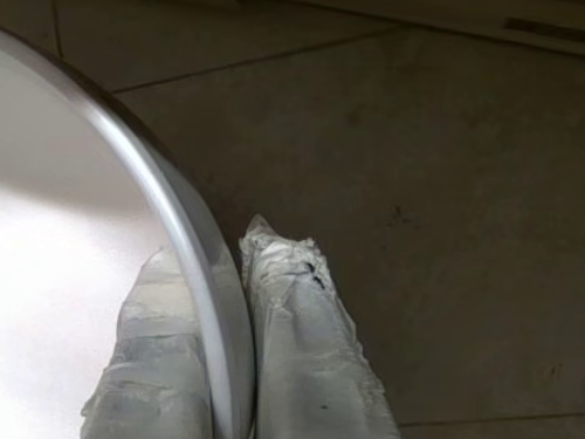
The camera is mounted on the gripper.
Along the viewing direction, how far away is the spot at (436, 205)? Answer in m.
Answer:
0.670 metres.
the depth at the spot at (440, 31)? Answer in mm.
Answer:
670 millimetres.
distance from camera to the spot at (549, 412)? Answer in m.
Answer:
0.652 metres.
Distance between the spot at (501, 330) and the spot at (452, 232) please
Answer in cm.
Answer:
9.1 centimetres.
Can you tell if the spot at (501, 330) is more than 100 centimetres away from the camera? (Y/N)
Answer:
N.
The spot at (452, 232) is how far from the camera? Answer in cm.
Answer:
66.8 centimetres.
